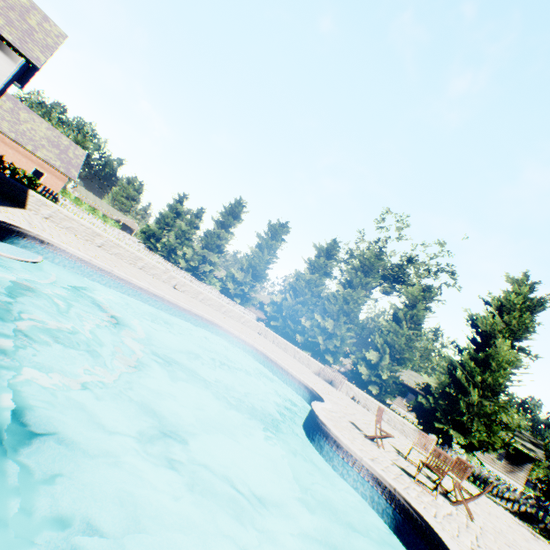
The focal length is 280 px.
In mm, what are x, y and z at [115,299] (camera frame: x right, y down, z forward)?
(-6403, 985, 11392)

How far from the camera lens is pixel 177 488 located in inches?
242

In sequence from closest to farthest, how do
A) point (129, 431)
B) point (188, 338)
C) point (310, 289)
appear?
point (129, 431) < point (188, 338) < point (310, 289)

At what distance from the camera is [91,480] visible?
5108 mm

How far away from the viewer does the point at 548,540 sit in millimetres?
11876

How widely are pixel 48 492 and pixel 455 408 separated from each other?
2039cm

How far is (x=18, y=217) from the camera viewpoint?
974 cm

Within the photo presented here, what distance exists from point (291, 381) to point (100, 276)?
9.61 metres

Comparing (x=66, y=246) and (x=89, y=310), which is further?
(x=89, y=310)

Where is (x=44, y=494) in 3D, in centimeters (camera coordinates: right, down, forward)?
(-357, 342, 441)

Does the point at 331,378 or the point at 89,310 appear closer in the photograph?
the point at 89,310

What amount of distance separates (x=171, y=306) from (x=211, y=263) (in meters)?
25.1

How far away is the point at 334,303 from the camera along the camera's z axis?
24.6 metres

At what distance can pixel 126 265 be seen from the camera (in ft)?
49.4

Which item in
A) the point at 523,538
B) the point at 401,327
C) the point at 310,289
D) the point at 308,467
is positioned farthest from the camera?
the point at 310,289

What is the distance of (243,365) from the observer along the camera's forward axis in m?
15.7

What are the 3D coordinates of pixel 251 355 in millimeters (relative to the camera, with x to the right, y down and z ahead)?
(-1289, 4457, 15721)

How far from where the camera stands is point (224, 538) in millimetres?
5637

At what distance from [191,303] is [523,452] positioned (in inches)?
1528

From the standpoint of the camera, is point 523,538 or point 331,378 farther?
point 331,378

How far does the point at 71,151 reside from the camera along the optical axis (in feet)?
124

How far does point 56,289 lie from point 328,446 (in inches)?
385

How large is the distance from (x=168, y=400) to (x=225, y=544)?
198 inches
